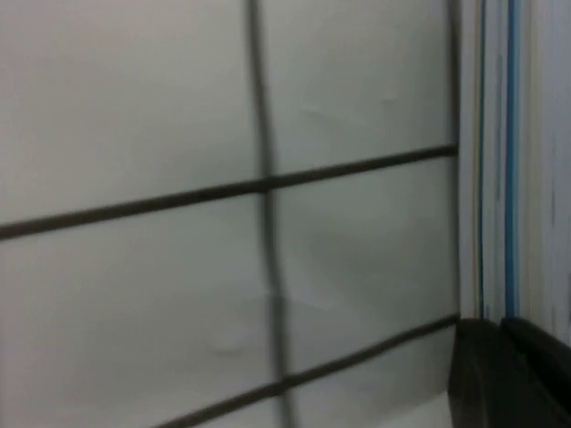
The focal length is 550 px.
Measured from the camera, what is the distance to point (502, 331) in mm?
104

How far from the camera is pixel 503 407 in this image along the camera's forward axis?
0.261ft

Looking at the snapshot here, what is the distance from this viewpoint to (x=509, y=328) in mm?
105

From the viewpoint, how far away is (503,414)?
0.078 meters

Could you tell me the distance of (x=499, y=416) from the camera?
0.078 metres

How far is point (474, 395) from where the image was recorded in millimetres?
97

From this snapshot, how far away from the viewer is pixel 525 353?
95mm

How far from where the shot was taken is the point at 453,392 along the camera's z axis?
11.4 centimetres
